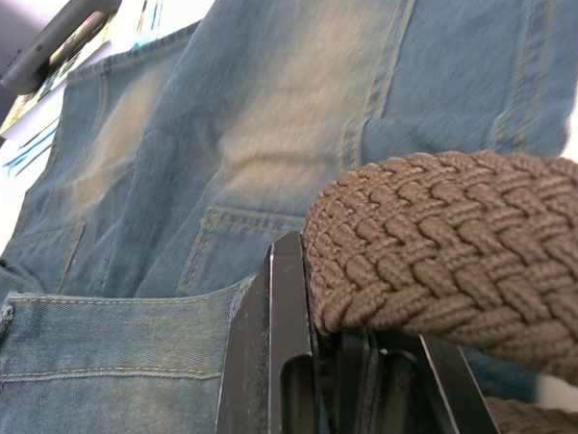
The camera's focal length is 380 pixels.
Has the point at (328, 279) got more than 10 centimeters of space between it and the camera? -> No
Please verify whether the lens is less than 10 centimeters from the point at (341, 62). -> No
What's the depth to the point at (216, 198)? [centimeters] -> Roughly 19.0 centimeters.
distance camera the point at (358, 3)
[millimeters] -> Estimated at 216 millimeters.
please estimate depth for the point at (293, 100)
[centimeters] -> Estimated at 21.2 centimeters.
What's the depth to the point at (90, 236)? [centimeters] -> That's 25.7 centimeters.
